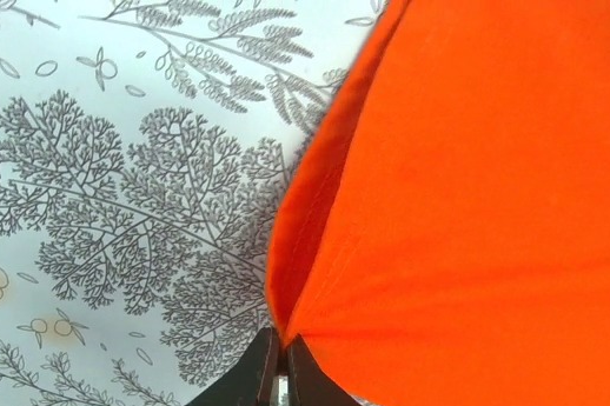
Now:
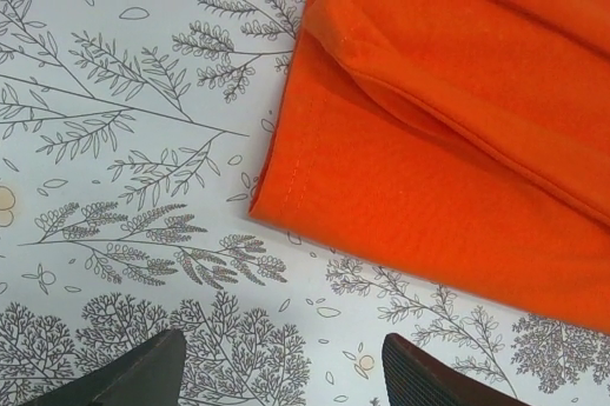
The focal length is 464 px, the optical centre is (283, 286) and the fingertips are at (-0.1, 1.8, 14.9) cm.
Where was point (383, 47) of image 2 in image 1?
out of view
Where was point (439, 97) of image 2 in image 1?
out of view
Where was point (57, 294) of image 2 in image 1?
[115, 94]
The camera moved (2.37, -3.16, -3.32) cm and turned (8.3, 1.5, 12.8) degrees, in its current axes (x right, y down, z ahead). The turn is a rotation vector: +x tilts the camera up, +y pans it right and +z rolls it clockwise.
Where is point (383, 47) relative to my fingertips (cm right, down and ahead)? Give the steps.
In image 1: out of view, so can't triangulate
Estimated depth ≈ 18.4 cm
Right of the camera = (x − centre x) × depth / focal length = (383 − 283) × 18.4 / 464 = 4.0 cm
Down from the camera = (y − centre y) × depth / focal length = (47 − 286) × 18.4 / 464 = -9.5 cm
Offset = (right, down, depth) − fingertips = (4.0, -9.5, 18.4) − (-0.1, 1.8, 14.9) = (4.1, -11.3, 3.5) cm
Is that point where the fingertips would close? no
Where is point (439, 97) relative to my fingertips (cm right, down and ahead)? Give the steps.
In image 1: out of view, so can't triangulate
Estimated depth ≈ 19.0 cm
Right of the camera ≈ 6.5 cm
Down from the camera ≈ -7.9 cm
Offset = (right, down, depth) − fingertips = (6.5, -7.9, 19.0) − (-0.1, 1.8, 14.9) = (6.6, -9.7, 4.1) cm
Is that point where the fingertips would close? no
